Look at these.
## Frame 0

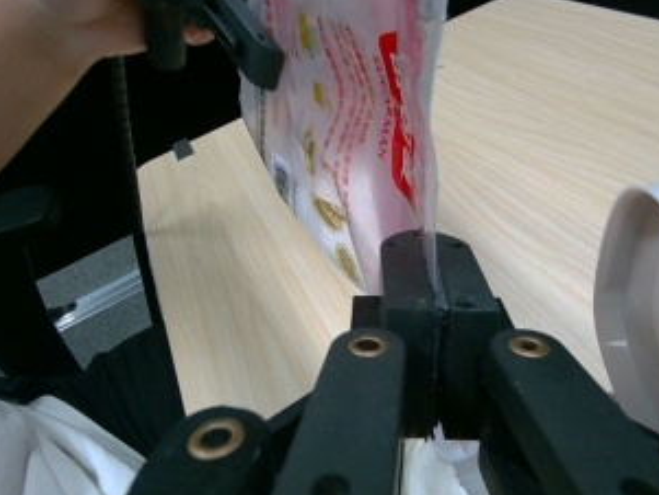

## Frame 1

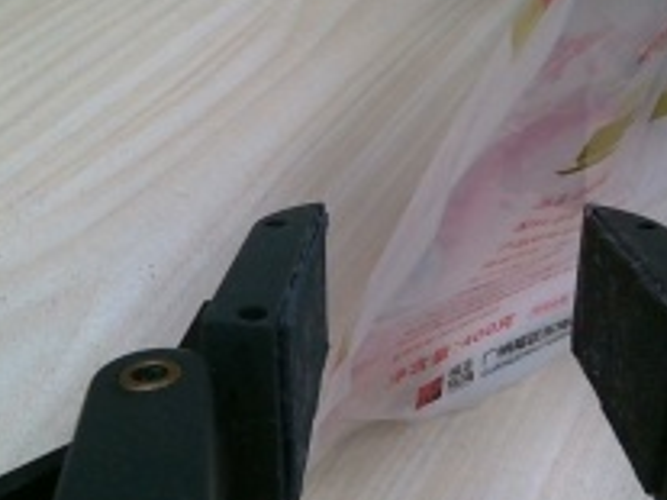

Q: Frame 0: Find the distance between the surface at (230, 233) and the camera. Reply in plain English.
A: It's about 0.447 metres away.
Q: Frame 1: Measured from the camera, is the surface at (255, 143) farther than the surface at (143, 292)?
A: Yes.
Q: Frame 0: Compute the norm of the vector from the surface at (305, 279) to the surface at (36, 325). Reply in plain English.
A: 0.330 metres
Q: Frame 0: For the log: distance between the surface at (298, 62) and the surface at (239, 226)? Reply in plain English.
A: They're about 0.289 metres apart.
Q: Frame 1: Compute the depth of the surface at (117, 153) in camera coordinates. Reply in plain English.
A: About 0.220 metres from the camera.
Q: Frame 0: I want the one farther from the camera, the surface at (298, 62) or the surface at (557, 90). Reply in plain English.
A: The surface at (557, 90), I'd say.
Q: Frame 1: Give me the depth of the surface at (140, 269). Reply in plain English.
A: 0.200 metres, roughly.
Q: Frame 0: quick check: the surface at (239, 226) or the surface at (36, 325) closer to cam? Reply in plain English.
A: That would be the surface at (239, 226).
